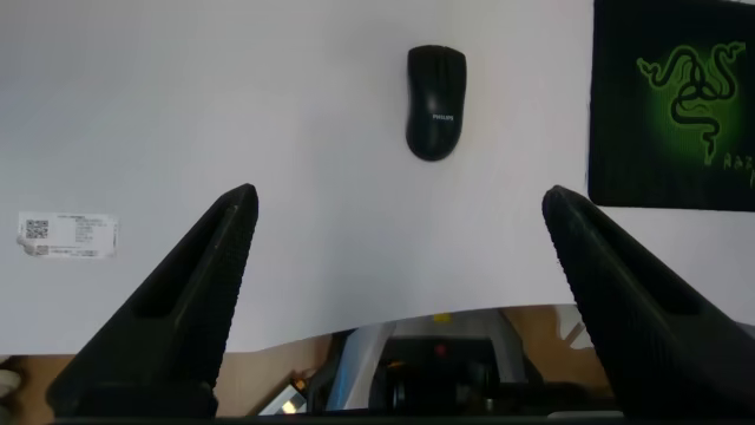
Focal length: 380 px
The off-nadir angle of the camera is 11 degrees.
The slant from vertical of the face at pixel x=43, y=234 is 89 degrees.
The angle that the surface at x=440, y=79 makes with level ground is 7 degrees.
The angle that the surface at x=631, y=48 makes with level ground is 1 degree.
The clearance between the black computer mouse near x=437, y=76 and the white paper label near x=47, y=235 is 27.6 cm.
